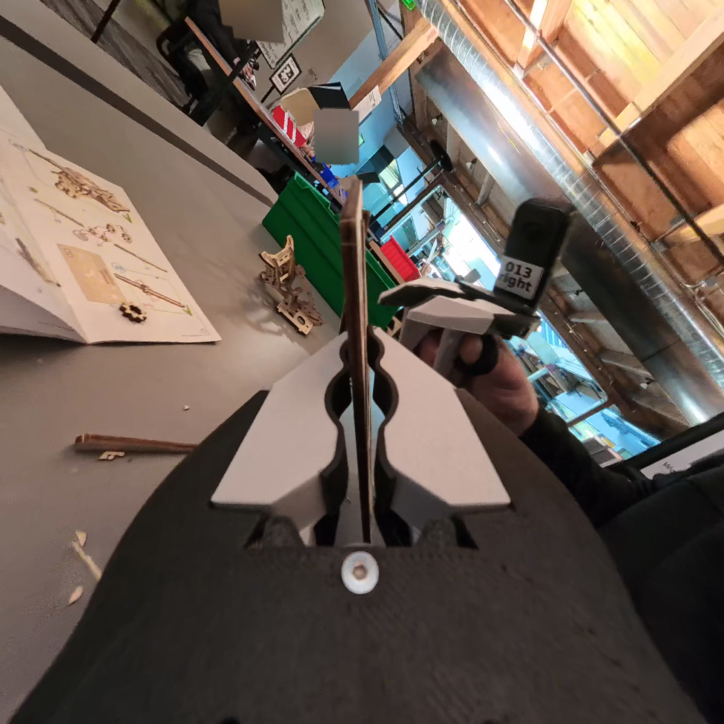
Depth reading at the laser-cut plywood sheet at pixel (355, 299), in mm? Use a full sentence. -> As far as I can tell, the laser-cut plywood sheet at pixel (355, 299) is 84 millimetres from the camera.
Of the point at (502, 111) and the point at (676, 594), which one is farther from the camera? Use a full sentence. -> Ranking the point at (676, 594) and the point at (502, 111) by depth, the farther comes out as the point at (502, 111).
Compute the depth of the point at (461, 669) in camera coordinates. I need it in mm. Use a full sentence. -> The point at (461, 669) has a depth from the camera of 40 millimetres.
